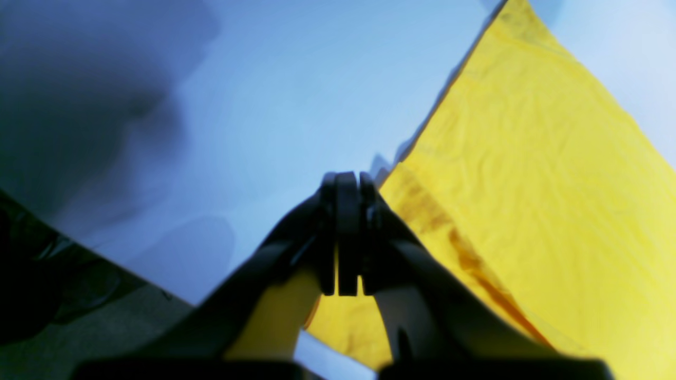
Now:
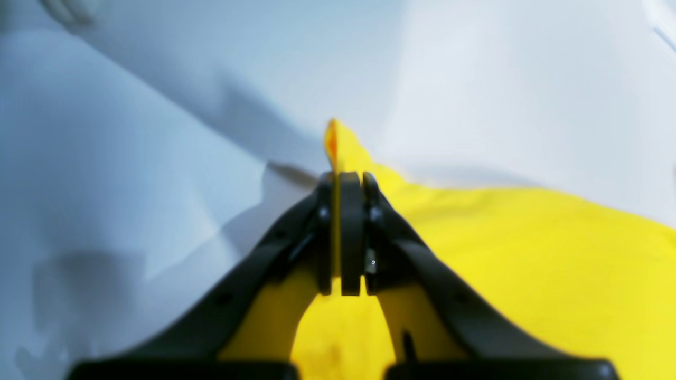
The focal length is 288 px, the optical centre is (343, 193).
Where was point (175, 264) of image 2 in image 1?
[447, 43]
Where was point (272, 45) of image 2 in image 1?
out of view
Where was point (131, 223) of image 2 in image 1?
[433, 16]
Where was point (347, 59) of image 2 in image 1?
out of view
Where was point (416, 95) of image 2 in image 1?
[582, 32]
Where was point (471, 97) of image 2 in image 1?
[612, 49]
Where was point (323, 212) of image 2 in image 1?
on the gripper
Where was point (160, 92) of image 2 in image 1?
out of view
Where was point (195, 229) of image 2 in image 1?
[459, 33]
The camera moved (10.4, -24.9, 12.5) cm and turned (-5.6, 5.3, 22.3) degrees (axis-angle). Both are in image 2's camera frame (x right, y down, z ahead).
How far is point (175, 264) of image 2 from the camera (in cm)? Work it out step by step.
Same point in image 1: (447, 43)
Lens distortion: small
Without the rotation = (447, 43) rotated by (5.6, -5.3, -22.3) degrees = (352, -16)
Parallax in y = -16 - 264 = -280 px
Pixels from centre = -16 - 193 = -209 px
Depth = (focal length * move down - pixels from centre * move ahead) / parallax = (288 * (-24.9) - (-209) * 12.5) / (-280) = (-7171.2 - (-2612.5)) / (-280) = -4558.7 / (-280) = 16.3 cm
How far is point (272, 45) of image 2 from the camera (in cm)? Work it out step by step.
Same point in image 1: out of view, so can't triangulate
Depth by eye ≈ 20.0 cm
